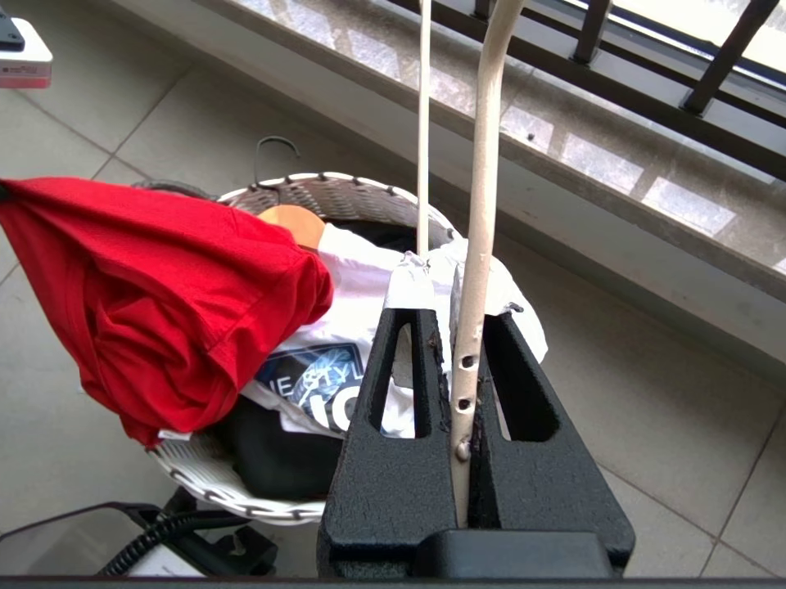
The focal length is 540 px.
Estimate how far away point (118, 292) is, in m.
0.43
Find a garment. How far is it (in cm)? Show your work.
Position in the image: (177, 285)
Edges: (51, 178), (252, 375)
Size in pixels = √((252 − 51)² + (375 − 178)²) = 281 px
Physical size ≈ 21.2 cm
Distance = focal length × physical size / size in pixels = 540 × 21.2 / 281 = 40.7 cm
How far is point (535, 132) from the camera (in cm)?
61.2
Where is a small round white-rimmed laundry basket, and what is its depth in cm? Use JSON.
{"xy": [345, 197], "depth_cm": 57.4}
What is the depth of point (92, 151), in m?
1.02
